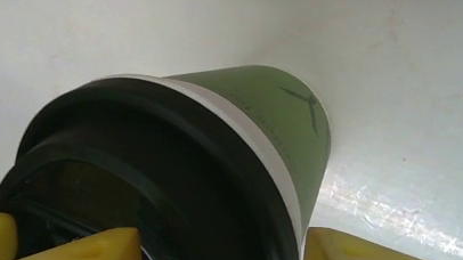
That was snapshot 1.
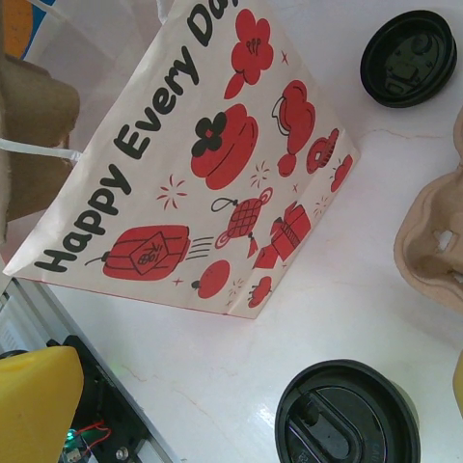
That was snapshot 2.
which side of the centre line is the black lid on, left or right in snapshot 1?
Left
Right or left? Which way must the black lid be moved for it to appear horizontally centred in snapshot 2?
Left
